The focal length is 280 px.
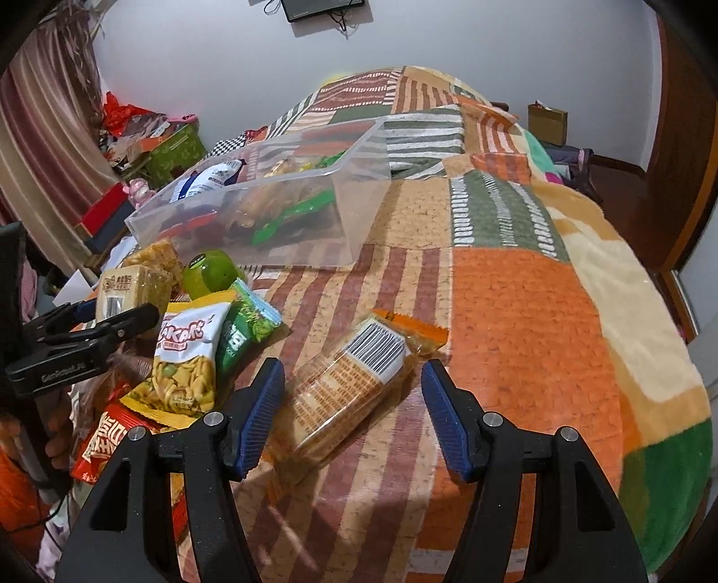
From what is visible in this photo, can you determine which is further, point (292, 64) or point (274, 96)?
point (274, 96)

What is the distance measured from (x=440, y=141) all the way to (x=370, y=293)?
0.27 metres

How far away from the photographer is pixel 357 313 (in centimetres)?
16.4

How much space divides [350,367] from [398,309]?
0.183 feet

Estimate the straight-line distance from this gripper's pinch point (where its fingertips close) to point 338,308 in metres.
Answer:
0.05

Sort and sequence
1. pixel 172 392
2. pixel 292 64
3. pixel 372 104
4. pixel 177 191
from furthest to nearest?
pixel 292 64
pixel 372 104
pixel 177 191
pixel 172 392

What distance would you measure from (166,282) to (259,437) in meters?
0.17

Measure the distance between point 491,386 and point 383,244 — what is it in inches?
5.12

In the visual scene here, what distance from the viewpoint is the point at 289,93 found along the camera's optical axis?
123.6cm

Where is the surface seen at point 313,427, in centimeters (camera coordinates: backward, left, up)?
(-10.3, 1.5, -5.2)

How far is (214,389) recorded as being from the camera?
0.13 meters

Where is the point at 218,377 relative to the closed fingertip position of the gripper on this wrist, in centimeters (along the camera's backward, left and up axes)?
(-1.1, 7.6, -0.9)

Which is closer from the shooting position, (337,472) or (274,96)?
(337,472)

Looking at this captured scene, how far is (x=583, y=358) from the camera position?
0.11 metres

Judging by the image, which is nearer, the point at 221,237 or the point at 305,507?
the point at 305,507

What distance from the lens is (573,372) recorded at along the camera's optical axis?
106 mm

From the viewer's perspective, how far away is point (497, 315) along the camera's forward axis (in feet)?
0.46

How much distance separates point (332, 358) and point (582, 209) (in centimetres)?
29.8

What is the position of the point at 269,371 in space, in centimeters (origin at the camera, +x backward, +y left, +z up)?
(-10.2, 3.2, -2.9)

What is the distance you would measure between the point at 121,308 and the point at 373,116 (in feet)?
1.50

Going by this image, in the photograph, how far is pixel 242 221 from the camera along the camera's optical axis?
18.3cm

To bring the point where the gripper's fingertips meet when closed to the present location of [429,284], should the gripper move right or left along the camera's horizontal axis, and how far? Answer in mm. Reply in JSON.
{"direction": "right", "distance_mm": 47}

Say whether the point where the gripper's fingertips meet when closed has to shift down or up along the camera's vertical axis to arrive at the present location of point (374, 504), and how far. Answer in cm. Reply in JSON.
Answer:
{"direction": "down", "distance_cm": 4.9}

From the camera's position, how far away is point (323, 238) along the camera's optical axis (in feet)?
0.58

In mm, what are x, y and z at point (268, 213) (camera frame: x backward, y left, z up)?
(-171, 55, 56)

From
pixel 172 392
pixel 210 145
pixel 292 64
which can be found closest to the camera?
pixel 172 392

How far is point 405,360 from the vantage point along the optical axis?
11.6 centimetres
